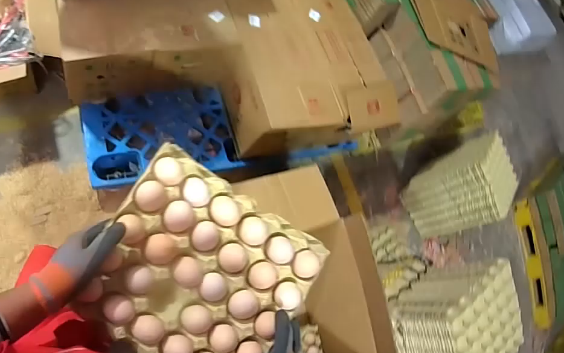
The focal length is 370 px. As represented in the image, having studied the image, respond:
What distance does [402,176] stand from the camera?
81.64 inches

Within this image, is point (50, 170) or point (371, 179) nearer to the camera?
point (50, 170)

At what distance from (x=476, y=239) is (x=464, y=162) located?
3.138ft

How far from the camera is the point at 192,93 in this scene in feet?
4.86

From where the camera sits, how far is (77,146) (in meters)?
1.30

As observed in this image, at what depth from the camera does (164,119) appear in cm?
141.4

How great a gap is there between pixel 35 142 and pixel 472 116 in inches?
107.58

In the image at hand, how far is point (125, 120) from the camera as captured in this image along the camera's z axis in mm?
1332

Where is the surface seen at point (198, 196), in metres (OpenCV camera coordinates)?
(-0.116, 0.028, 0.504)

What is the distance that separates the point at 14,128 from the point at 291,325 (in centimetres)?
137.1

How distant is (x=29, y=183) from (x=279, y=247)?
113.4cm

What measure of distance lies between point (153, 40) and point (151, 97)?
0.36 m

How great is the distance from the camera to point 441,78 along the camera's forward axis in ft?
4.76

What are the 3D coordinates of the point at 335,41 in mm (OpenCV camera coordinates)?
(247, -549, 1473)

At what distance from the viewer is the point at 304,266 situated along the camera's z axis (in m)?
0.54

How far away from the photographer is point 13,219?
111.1cm

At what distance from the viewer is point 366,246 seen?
848mm

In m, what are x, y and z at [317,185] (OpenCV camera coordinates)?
(0.092, 0.023, 0.945)

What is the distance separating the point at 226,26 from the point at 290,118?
1.342 ft
